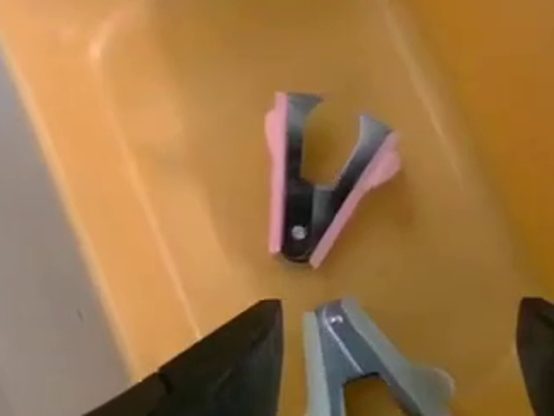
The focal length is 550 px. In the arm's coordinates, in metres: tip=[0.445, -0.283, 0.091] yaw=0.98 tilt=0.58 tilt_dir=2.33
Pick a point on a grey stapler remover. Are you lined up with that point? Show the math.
Grey stapler remover: at (338, 355)
Where the gripper would land: (360, 326)
Gap right in the image: about -0.007 m
Gap up in the image: about -0.009 m
Image right, in the arm's axes = (cos(yaw), sin(yaw)) = (cos(0.98), sin(0.98)) = (0.557, 0.830)
Image up, in the arm's axes = (-sin(yaw), cos(yaw)) = (-0.830, 0.557)
Move = gap right * image right + gap up * image up = -0.007 * (0.557, 0.830) + (-0.009) * (-0.830, 0.557) = (0.004, -0.011) m
Goal = tip + move = (0.445, -0.283) + (0.004, -0.011) = (0.449, -0.294) m
Distance to move = sqrt(0.004^2 + (-0.011)^2) = 0.012 m
Lined up (within 0.02 m)? 0.012 < 0.02, so yes
